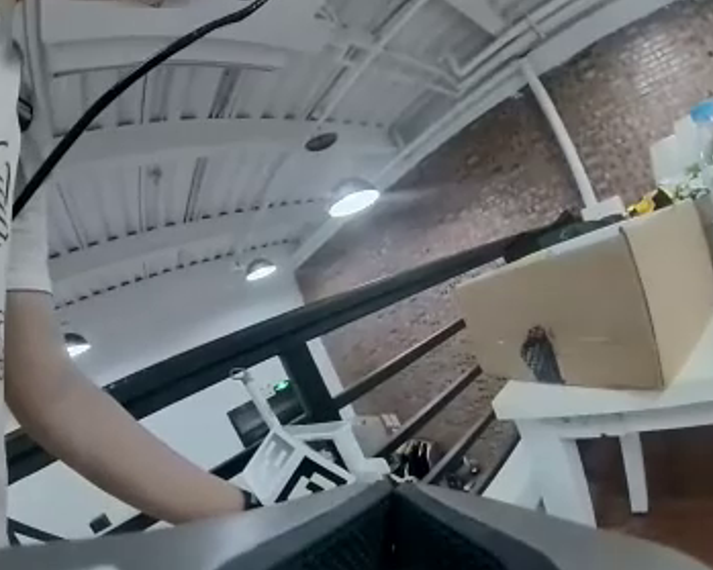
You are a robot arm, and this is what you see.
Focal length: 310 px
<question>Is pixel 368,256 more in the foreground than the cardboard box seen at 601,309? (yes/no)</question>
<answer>No.</answer>
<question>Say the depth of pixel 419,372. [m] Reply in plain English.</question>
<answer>Looking through the camera, pixel 419,372 is about 3.623 m away.</answer>
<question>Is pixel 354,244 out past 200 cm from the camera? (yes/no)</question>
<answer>Yes.</answer>
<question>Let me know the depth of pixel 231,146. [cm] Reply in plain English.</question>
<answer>The depth of pixel 231,146 is 234.2 cm.</answer>
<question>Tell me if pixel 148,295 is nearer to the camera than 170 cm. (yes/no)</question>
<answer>No.</answer>
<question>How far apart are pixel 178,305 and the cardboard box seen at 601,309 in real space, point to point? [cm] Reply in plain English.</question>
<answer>Pixel 178,305 and the cardboard box seen at 601,309 are 506.7 cm apart.</answer>
